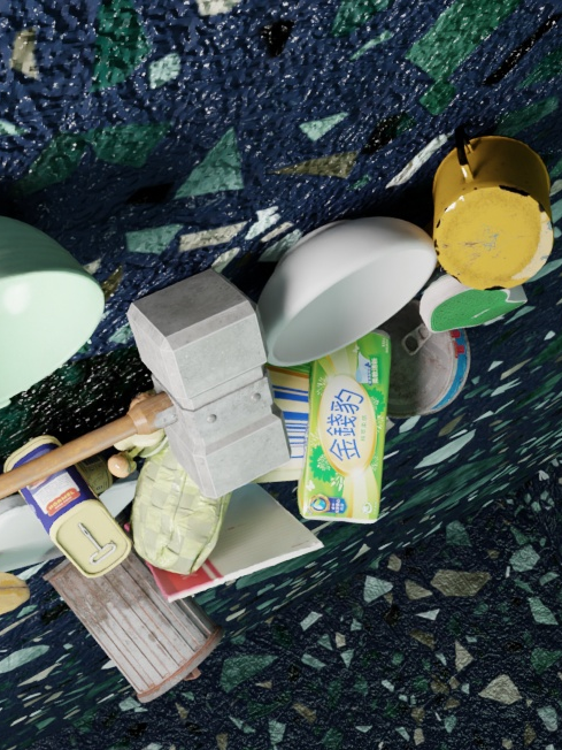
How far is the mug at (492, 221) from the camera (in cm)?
87.0
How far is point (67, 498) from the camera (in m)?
0.95
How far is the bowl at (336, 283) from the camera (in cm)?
91.3
